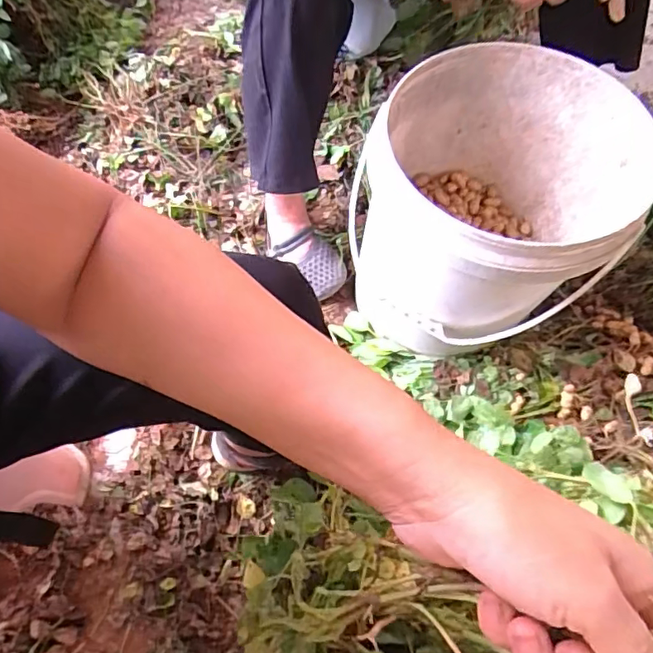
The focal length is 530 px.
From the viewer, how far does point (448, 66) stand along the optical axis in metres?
0.671

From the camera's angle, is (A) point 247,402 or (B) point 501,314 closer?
(A) point 247,402

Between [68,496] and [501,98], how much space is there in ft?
2.605

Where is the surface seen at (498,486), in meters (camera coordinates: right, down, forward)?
(0.066, 0.063, 0.219)

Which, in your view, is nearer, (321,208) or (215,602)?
(215,602)

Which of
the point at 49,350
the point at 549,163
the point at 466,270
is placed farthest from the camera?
the point at 549,163

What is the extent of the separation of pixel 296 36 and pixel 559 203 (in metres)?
0.437

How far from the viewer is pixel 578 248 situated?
0.559 metres

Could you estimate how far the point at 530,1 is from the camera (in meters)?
0.633

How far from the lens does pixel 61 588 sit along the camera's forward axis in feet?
2.204

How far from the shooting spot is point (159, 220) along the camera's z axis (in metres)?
0.284

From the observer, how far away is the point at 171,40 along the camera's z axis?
1.177m

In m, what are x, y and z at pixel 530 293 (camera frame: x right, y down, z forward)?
(0.237, -0.040, 0.665)

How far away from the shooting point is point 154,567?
0.691 metres

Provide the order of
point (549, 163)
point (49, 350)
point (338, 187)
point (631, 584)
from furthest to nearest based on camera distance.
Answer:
point (338, 187) > point (549, 163) > point (49, 350) > point (631, 584)

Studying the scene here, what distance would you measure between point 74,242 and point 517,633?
270 millimetres

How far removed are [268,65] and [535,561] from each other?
64.3 cm

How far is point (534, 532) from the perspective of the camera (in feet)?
0.688

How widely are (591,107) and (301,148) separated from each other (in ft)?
1.169

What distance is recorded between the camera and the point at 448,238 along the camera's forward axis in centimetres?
56.1

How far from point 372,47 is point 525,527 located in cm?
104.4

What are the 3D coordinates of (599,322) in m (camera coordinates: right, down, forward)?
(0.400, -0.007, 0.852)

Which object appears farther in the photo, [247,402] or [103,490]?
[103,490]
